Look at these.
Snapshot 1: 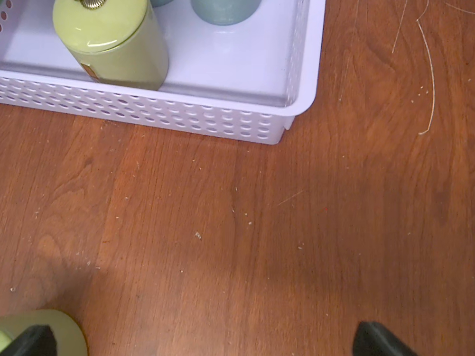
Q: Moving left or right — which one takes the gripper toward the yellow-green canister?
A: left
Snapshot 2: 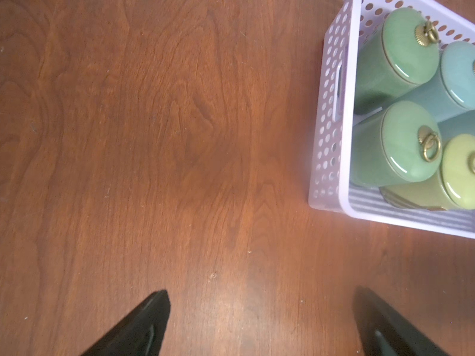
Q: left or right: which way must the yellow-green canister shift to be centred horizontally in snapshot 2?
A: left
